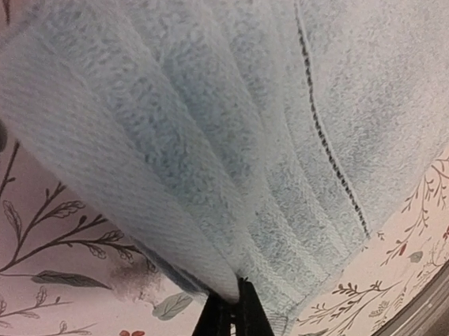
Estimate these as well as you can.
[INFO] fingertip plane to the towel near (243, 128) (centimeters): 2.1
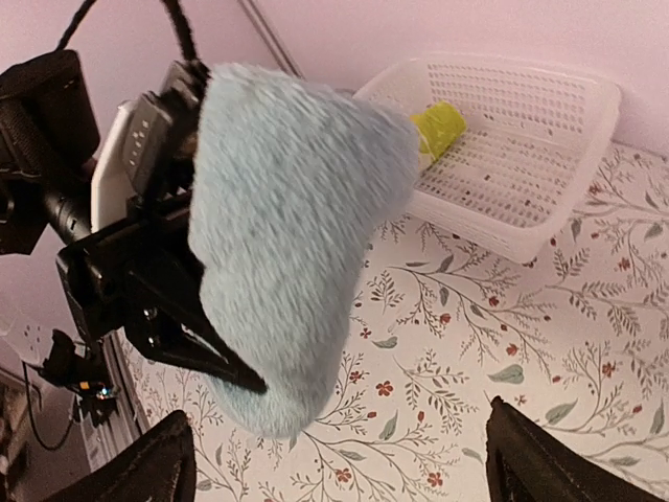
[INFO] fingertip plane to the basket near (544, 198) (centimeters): 29.6
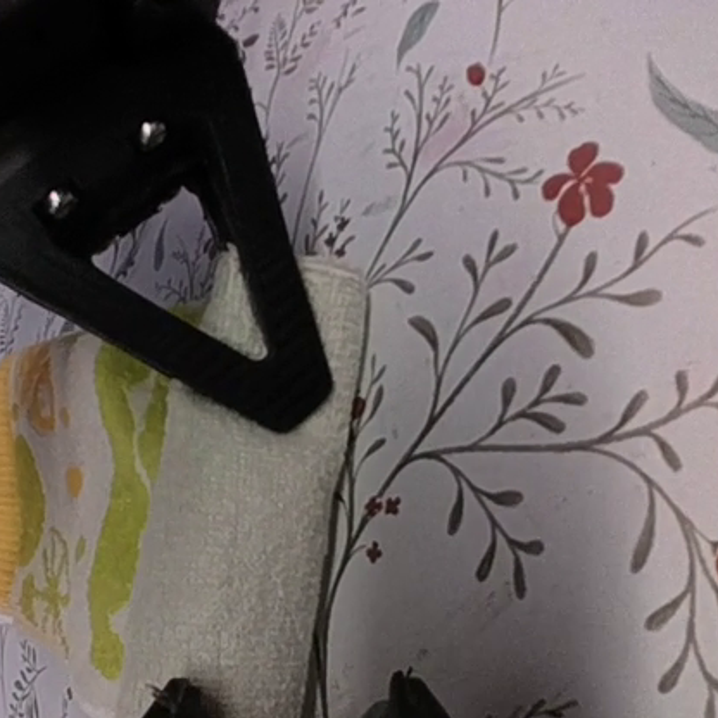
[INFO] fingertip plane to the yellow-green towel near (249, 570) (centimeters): 2.3
